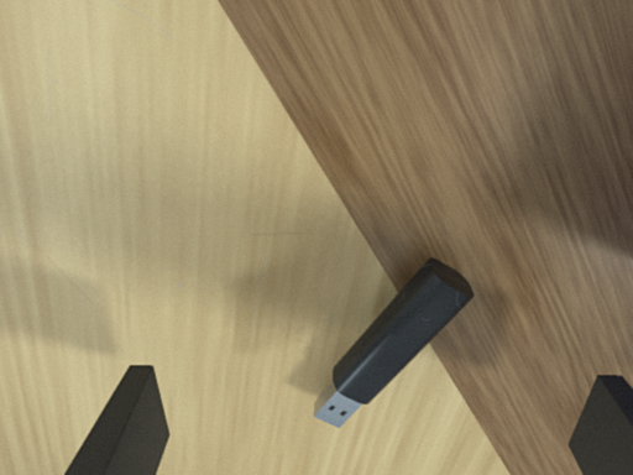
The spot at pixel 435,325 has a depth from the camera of ten centimetres.
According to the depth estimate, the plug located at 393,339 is ten centimetres from the camera.
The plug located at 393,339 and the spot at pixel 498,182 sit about four centimetres from each other.
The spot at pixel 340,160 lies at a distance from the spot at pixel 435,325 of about four centimetres.
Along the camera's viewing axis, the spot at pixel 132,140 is nine centimetres out.
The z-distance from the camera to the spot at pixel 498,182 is ten centimetres.
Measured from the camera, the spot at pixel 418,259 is eleven centimetres away.
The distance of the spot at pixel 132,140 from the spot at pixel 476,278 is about eight centimetres.
